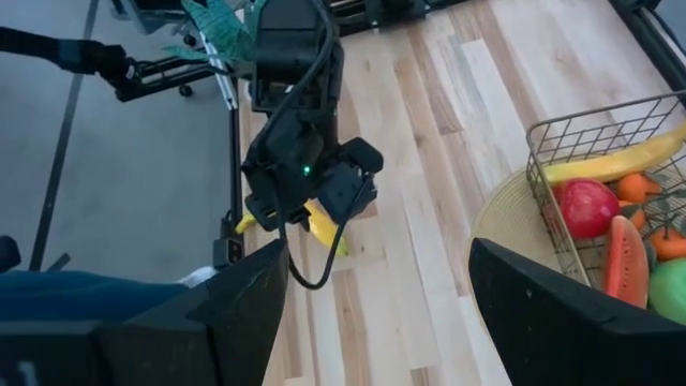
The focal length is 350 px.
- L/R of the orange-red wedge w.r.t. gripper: Right.
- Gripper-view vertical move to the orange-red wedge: Down.
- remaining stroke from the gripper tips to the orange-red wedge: 0.25 m.
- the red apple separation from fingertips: 0.44 m.
